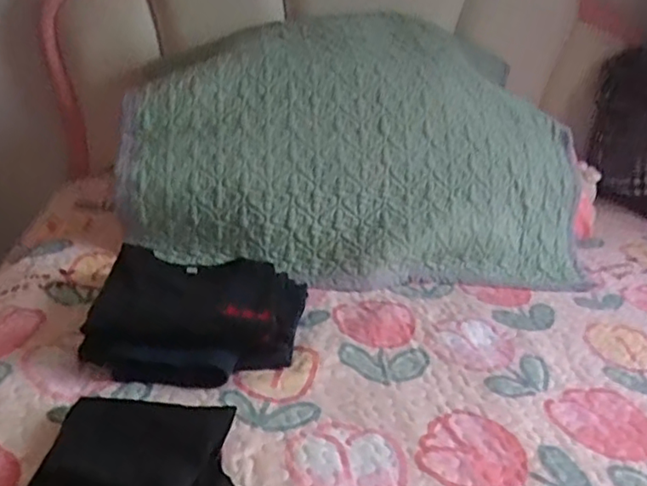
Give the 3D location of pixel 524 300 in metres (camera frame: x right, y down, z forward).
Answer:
(0.373, 0.107, 1.129)

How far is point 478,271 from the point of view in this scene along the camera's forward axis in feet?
3.816

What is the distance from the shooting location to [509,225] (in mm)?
1196

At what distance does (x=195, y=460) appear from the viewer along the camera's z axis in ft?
2.184

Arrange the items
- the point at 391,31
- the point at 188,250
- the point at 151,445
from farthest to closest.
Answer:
the point at 391,31 > the point at 188,250 > the point at 151,445

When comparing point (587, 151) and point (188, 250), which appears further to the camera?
point (587, 151)

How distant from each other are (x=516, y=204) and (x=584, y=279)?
0.204 meters

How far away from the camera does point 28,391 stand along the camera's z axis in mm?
784

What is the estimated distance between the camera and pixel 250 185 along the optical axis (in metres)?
1.096

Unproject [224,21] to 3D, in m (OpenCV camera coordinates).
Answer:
(-0.219, -0.487, 1.370)

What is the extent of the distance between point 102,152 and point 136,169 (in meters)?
0.559

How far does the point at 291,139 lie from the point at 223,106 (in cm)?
13.5

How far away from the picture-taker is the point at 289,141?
1.126 m

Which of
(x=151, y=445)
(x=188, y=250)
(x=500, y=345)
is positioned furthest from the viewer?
(x=188, y=250)

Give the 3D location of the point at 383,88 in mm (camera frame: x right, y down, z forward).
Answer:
(115, -294, 1176)

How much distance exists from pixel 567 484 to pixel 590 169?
922mm

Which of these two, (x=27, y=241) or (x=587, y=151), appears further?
(x=587, y=151)

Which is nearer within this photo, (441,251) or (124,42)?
(441,251)

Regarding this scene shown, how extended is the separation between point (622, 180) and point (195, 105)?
43.35 inches

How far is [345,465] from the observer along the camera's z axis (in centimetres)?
71.3

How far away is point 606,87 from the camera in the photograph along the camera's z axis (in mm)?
1819

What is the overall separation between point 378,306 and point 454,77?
497 mm

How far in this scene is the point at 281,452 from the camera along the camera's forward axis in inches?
28.48
